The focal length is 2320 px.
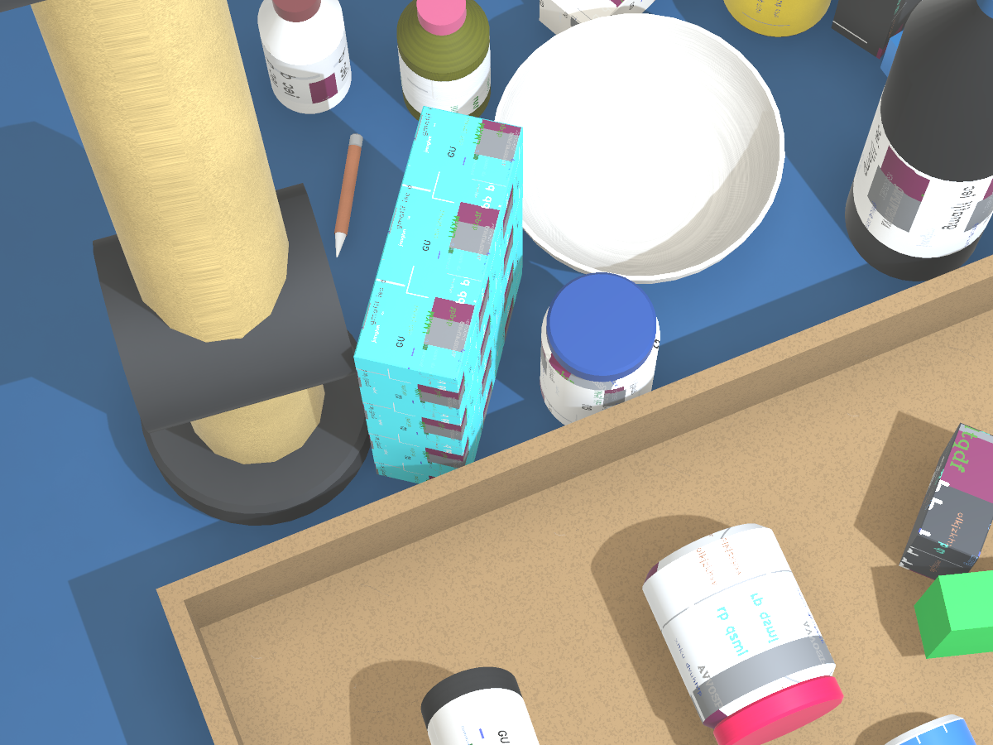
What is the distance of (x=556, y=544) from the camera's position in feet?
4.66

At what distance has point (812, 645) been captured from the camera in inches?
52.18

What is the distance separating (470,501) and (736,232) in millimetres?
242

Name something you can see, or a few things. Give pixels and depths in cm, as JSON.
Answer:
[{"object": "bowl", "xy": [643, 146], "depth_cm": 150.8}, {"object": "jar", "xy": [742, 636], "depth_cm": 131.6}]

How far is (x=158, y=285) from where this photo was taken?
1179 millimetres

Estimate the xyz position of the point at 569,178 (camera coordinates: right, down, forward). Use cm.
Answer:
(4.7, -12.5, 150.0)

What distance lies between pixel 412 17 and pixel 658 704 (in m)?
0.45

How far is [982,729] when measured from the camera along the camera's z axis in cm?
138.1

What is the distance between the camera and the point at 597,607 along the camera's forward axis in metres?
1.41

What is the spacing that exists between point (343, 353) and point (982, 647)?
422mm

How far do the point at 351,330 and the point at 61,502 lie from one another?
0.21m

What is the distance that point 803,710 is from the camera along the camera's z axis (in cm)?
131.4

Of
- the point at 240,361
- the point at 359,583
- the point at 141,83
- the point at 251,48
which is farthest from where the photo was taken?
the point at 251,48

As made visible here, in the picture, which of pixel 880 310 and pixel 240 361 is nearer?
pixel 240 361

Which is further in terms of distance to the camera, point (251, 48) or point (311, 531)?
point (251, 48)

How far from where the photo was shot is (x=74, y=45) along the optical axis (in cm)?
100.0

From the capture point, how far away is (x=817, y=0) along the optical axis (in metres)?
1.50

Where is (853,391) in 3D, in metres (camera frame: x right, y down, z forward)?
(0.223, 0.012, 1.452)
